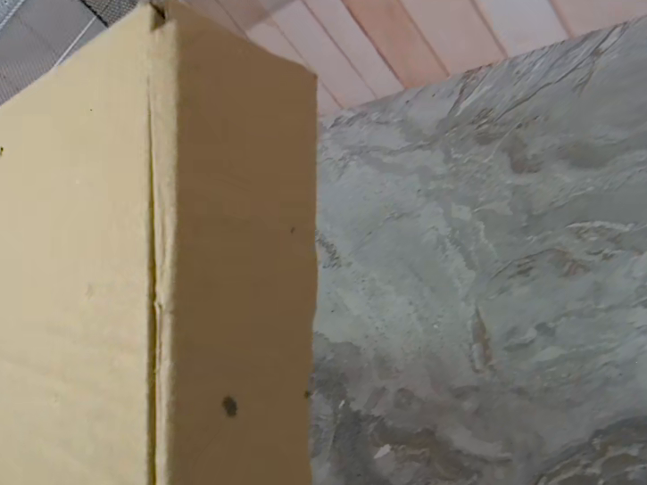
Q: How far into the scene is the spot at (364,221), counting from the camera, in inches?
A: 24.0in
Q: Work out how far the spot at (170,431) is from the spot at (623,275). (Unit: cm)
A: 32.2cm
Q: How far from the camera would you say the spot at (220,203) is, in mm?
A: 139mm
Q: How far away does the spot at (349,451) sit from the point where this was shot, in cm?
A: 42.9cm
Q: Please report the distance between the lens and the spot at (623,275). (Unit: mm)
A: 381mm
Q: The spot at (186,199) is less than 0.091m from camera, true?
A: no
